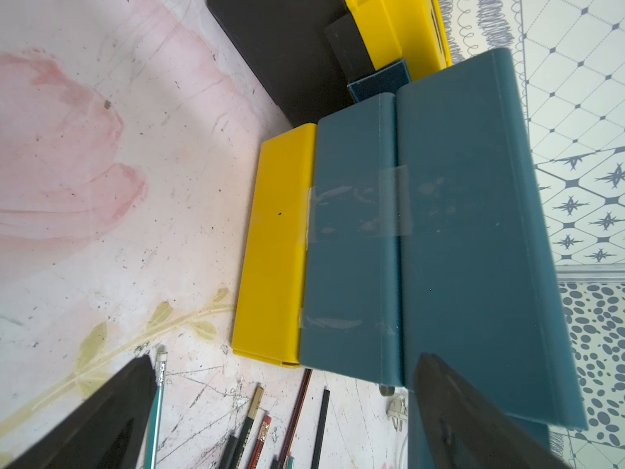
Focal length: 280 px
(1) Measure the yellow bottom drawer near (274,239) for me, longest side. Report lengths in cm. Leave out the unit.
Solution: 20
(2) What is the distance between the camera and the yellow bottom drawer near (274,239), in cm? Leave out the unit.
Solution: 26
